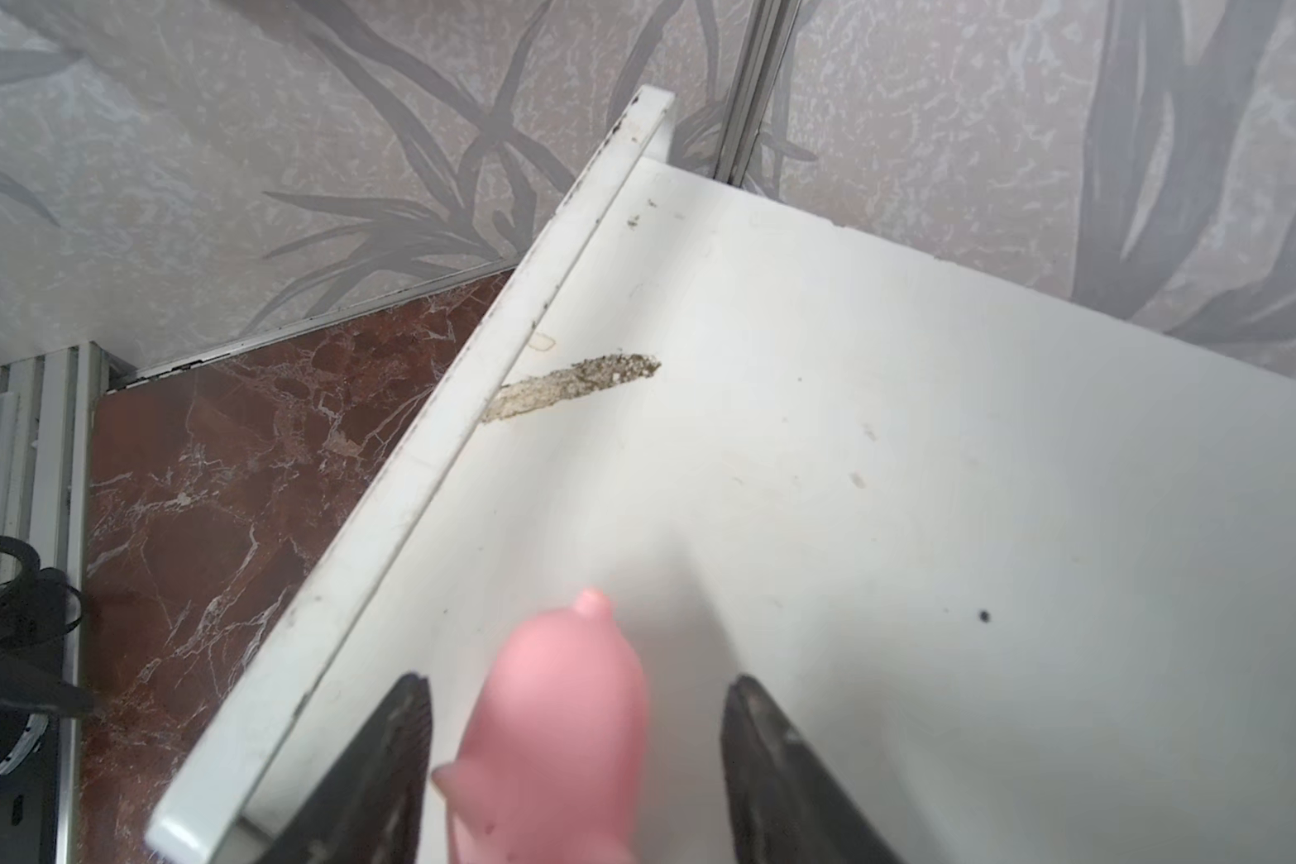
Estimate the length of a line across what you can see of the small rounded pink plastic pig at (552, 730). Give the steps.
Real size ≈ 3.0 cm
Edges: (465, 730), (646, 730)
Apparent size = 646 - 465 = 181 px
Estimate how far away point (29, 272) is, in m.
0.491
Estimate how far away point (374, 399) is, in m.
0.535
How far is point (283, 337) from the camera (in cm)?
57.0
